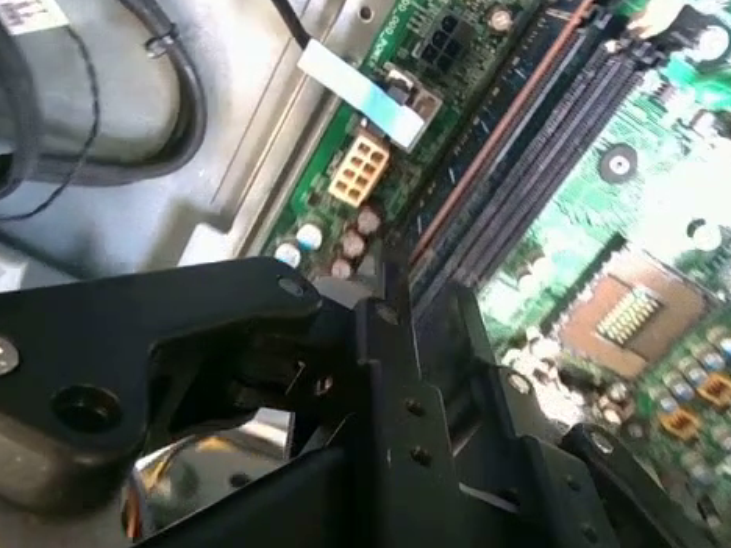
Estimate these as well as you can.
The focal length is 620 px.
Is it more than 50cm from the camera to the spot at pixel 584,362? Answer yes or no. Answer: No
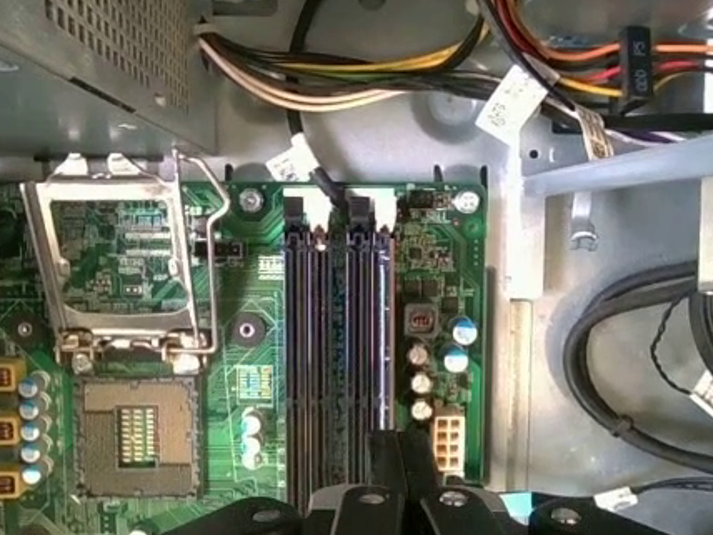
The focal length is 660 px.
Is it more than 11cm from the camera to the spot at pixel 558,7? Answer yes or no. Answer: Yes
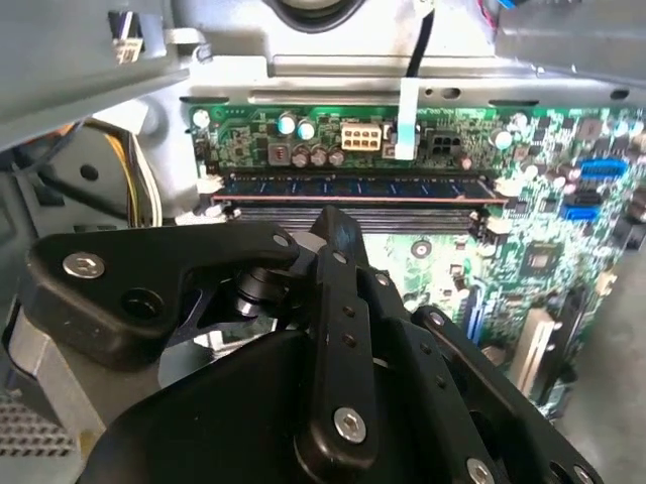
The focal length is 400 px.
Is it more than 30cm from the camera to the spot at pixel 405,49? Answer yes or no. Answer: No
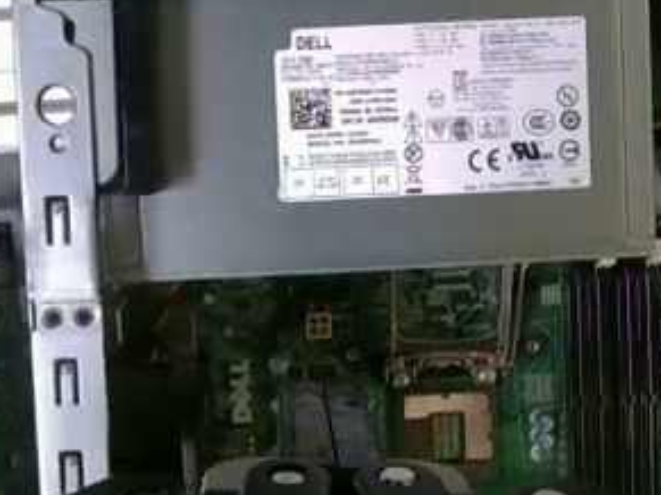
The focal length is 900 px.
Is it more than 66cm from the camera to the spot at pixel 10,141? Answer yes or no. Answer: No
